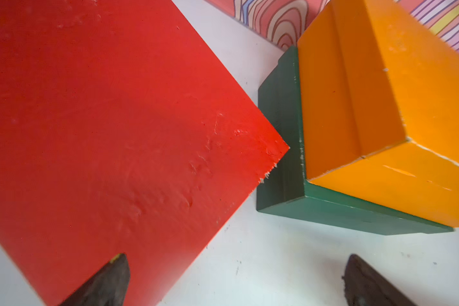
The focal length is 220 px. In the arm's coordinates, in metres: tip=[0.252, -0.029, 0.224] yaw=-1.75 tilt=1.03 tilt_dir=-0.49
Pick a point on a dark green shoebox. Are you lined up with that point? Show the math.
Dark green shoebox: pixel (288, 197)
Going straight down, the gripper lands at: (175, 266)
Offset right in the image ≈ 0.144 m
Offset up in the image ≈ 0.075 m
Image right, in the arm's axes = (cos(yaw), sin(yaw)) = (cos(-1.75), sin(-1.75)) = (-0.178, -0.984)
Image up, in the arm's axes = (-sin(yaw), cos(yaw)) = (0.984, -0.178)
Move = offset right · image right + offset up · image up = 0.144 · (-0.178, -0.984) + 0.075 · (0.984, -0.178) = (0.048, -0.155) m
New position = tip + move = (0.252, -0.029) + (0.048, -0.155) = (0.300, -0.184) m
Distance to move = √(0.048² + (-0.155)²) = 0.162 m
Lined up (within 0.02 m)? 0.162 ≥ 0.02, so no
